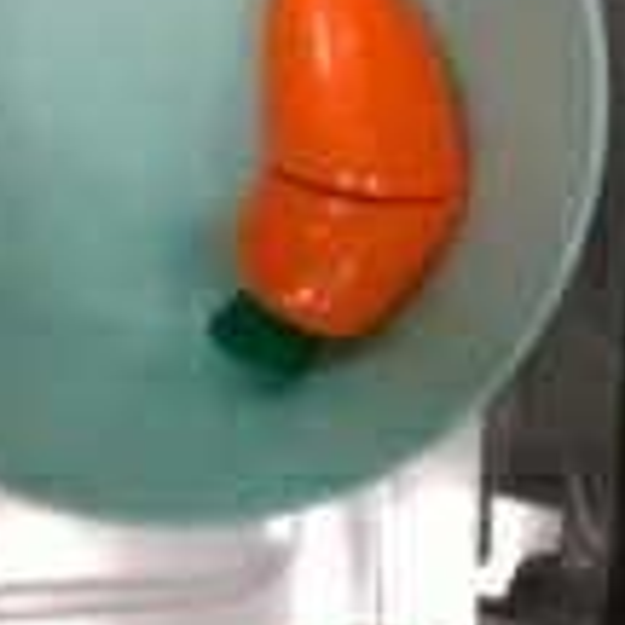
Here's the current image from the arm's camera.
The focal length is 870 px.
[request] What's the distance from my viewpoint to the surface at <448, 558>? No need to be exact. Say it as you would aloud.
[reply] twenty centimetres
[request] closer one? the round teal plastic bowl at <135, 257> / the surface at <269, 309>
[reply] the surface at <269, 309>
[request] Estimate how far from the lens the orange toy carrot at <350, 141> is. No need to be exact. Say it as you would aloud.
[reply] fourteen centimetres
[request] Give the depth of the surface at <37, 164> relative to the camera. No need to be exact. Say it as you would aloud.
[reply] seventeen centimetres
